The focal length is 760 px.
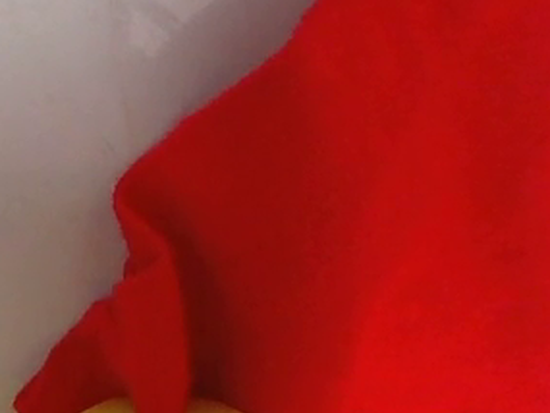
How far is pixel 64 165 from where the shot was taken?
8.4 centimetres

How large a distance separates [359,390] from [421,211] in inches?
0.94

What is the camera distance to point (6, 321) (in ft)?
0.283

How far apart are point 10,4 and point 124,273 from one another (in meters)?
0.033

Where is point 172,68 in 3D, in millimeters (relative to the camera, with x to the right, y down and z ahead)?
(-12, -16, 86)

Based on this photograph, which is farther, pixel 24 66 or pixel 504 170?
pixel 504 170

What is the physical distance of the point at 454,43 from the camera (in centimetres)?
9.4

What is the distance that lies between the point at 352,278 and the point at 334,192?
0.011m

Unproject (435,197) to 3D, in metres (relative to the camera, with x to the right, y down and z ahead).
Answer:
(0.019, -0.001, 0.098)

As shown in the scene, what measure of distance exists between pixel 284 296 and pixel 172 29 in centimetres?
3.4

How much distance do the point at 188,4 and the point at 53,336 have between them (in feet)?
0.138

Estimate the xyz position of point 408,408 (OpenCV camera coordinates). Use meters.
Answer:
(0.017, 0.026, 0.104)

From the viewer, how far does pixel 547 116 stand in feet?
0.328

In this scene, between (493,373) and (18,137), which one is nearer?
(18,137)

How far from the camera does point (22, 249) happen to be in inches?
3.34

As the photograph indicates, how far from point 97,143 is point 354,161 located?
0.031 meters

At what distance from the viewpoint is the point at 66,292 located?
0.088 meters

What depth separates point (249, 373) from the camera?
0.306ft

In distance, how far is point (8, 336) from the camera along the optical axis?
0.087 m

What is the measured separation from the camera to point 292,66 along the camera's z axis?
3.49 inches

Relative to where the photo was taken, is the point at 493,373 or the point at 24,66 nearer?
the point at 24,66
